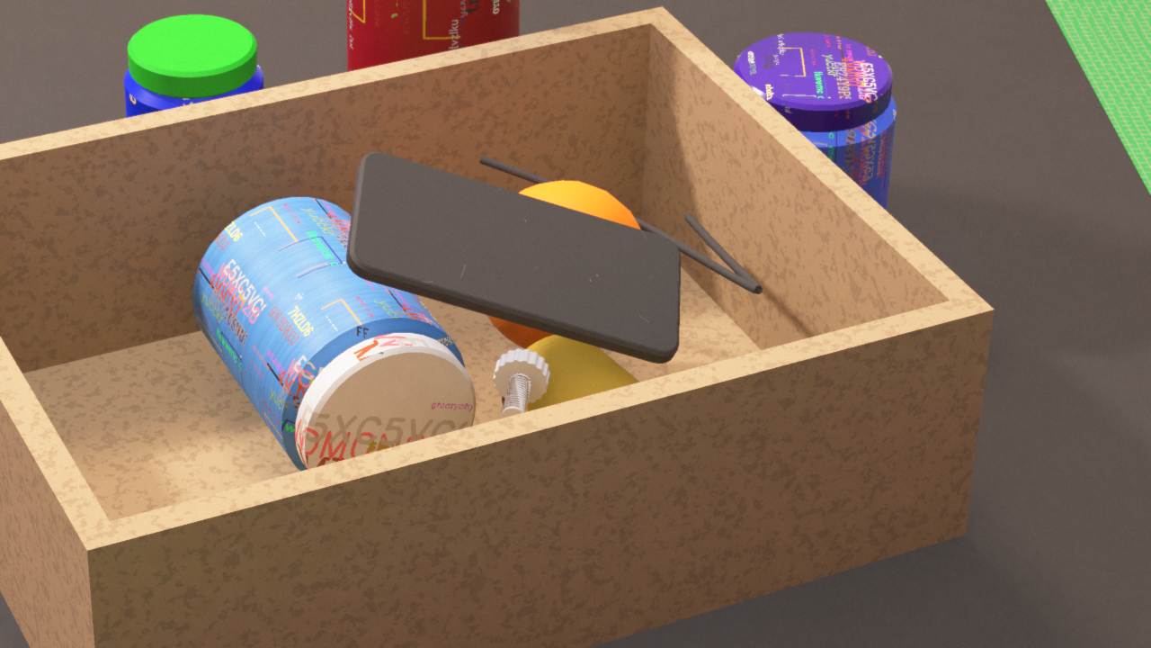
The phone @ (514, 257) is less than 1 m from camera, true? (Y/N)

N.

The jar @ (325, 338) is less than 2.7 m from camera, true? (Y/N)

Y.

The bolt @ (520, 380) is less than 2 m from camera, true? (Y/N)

Y.

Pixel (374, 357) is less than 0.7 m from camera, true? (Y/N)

N.

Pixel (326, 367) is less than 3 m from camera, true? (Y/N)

Y.

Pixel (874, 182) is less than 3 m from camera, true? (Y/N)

Y.

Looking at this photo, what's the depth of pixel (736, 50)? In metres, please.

1.68

